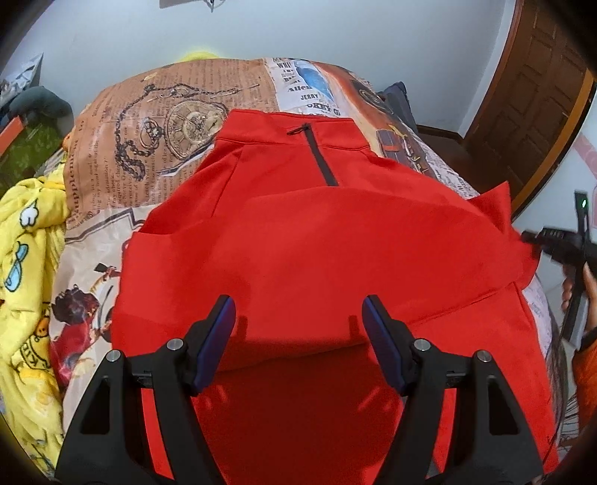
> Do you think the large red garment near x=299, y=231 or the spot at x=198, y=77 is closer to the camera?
large red garment near x=299, y=231
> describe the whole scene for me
A red top lies spread across a bed covered in a newspaper-style printed sheet, with a yellow cartoon-print fabric bunched up on the left. Black gripper jaws reach in from the bottom, and a hand on the right holds another black device near the garment. A pale wall and a brown door are behind the bed.
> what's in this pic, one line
A red garment with a dark zip is spread over a bed with a printed cover, with black gripper jaws in the foreground.
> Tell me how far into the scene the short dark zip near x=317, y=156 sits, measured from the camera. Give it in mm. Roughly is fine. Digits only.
257
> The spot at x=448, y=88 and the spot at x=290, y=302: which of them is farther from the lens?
spot at x=448, y=88
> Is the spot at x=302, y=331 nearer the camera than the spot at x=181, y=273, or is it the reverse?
spot at x=302, y=331
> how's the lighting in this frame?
Bright and clear enough
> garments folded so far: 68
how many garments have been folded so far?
68 garments have been folded so far.
